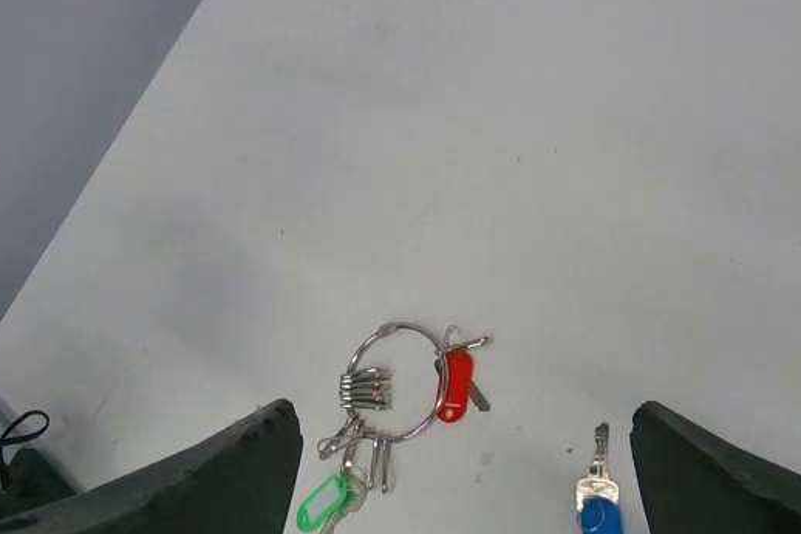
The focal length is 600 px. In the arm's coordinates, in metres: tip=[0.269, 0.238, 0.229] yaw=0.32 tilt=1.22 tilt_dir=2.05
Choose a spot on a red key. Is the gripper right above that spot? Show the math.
Red key: pixel (458, 361)
Going straight down, the gripper lands at: (621, 481)
Offset right in the image ≈ -0.101 m
Offset up in the image ≈ 0.081 m
Image right, in the arm's axes = (cos(yaw), sin(yaw)) = (cos(0.32), sin(0.32)) = (0.949, 0.315)
Image up, in the arm's axes = (-sin(yaw), cos(yaw)) = (-0.315, 0.949)
Move = offset right × image right + offset up × image up = -0.101 × (0.949, 0.315) + 0.081 × (-0.315, 0.949) = (-0.121, 0.045) m
New position = tip + move = (0.269, 0.238) + (-0.121, 0.045) = (0.148, 0.283) m
Distance to move = √((-0.121)² + 0.045²) = 0.129 m
Lined up (within 0.02 m)? 0.129 ≥ 0.02, so no
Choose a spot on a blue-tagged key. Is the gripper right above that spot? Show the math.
Blue-tagged key: pixel (599, 516)
Going straight down, the gripper lands at: (621, 481)
Offset right in the image ≈ -0.014 m
Offset up in the image ≈ -0.019 m
Image right, in the arm's axes = (cos(yaw), sin(yaw)) = (cos(0.32), sin(0.32)) = (0.949, 0.315)
Image up, in the arm's axes = (-sin(yaw), cos(yaw)) = (-0.315, 0.949)
Move = offset right × image right + offset up × image up = -0.014 × (0.949, 0.315) + (-0.019) × (-0.315, 0.949) = (-0.007, -0.022) m
New position = tip + move = (0.269, 0.238) + (-0.007, -0.022) = (0.262, 0.216) m
Distance to move = √((-0.007)² + (-0.022)²) = 0.023 m
Lined up (within 0.02 m)? 0.023 ≥ 0.02, so no
